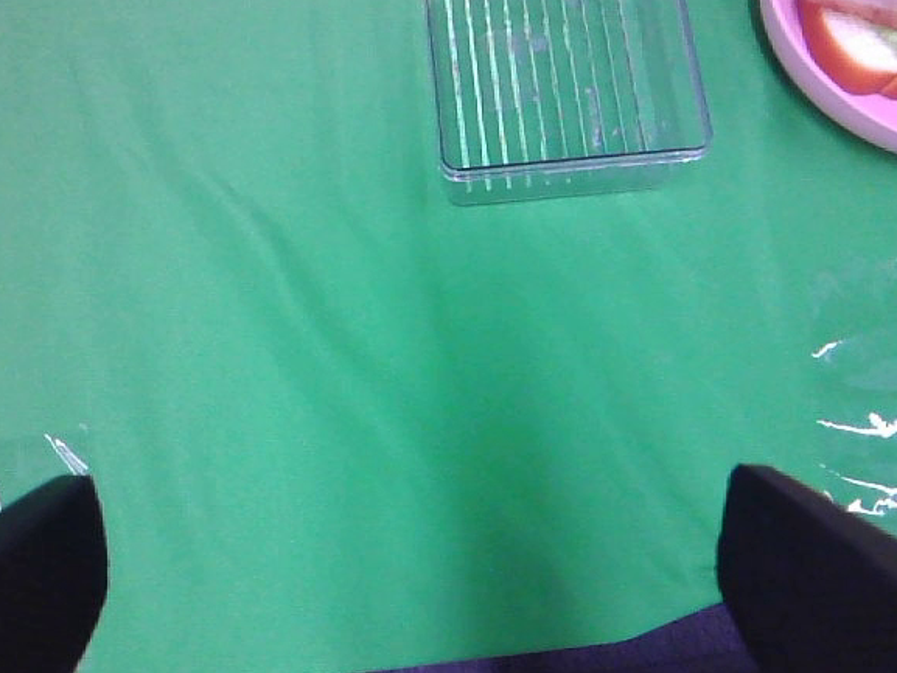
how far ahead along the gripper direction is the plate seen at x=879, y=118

30.2 centimetres

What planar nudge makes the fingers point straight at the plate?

Right 24.3 centimetres, then up 2.9 centimetres

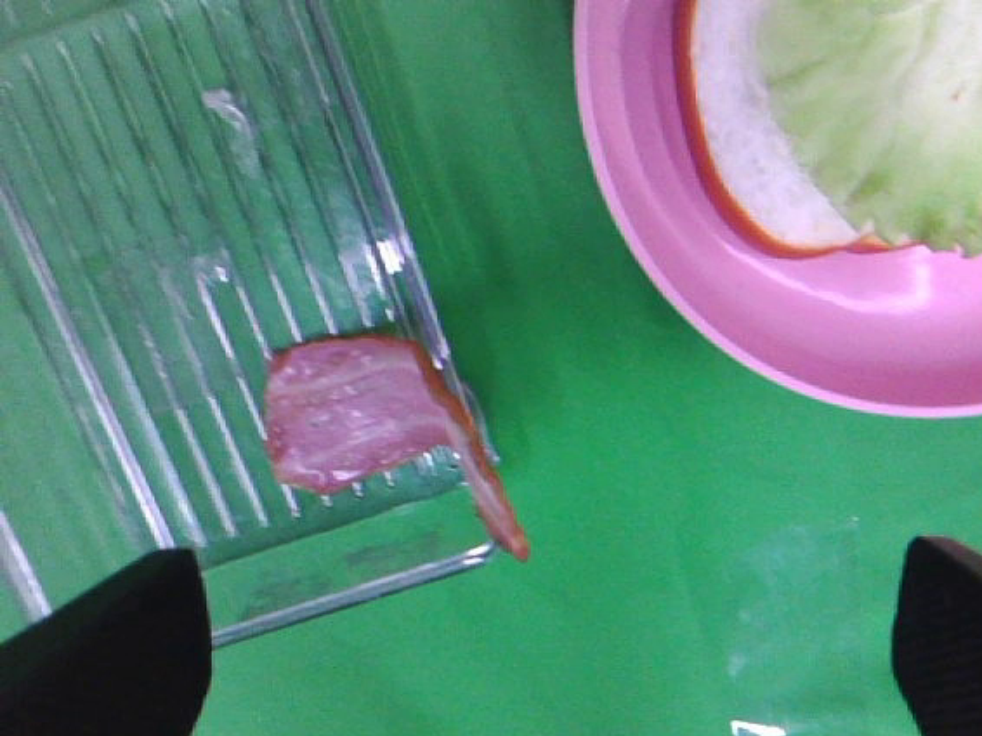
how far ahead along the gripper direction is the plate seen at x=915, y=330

15.1 centimetres

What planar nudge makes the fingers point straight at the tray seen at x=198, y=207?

Left 10.6 centimetres, then up 2.8 centimetres

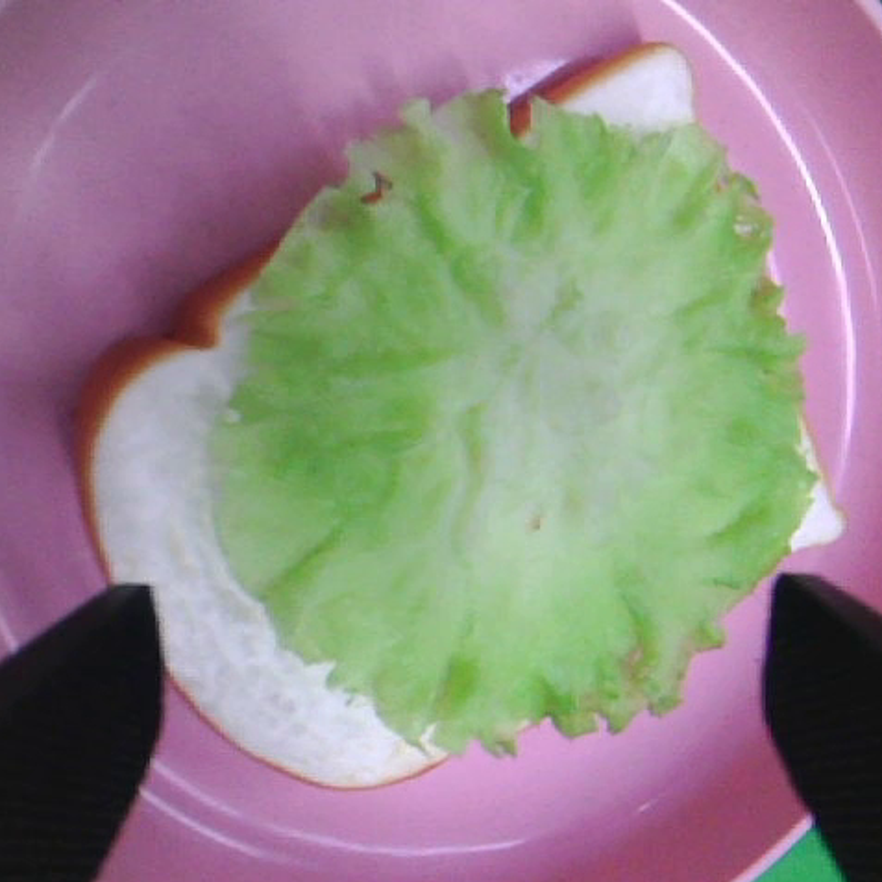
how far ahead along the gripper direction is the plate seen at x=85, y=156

5.1 centimetres

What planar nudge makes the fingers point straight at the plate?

Left 5.9 centimetres, then up 5.7 centimetres

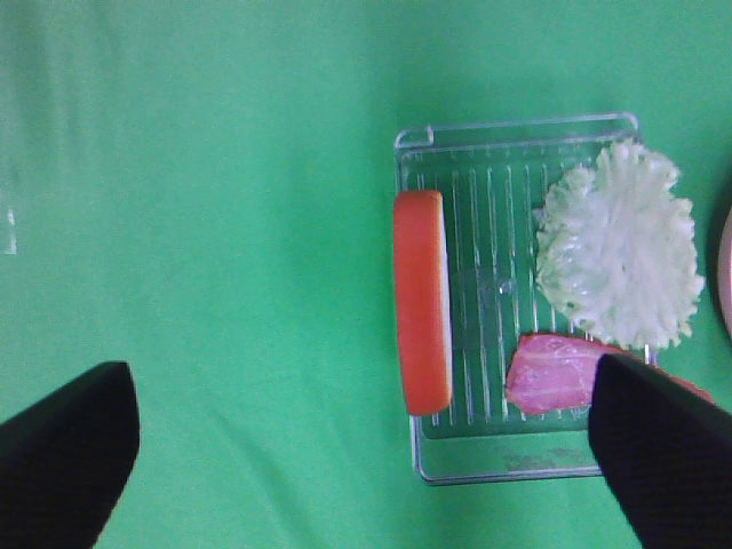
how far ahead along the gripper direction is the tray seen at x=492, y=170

25.0 centimetres

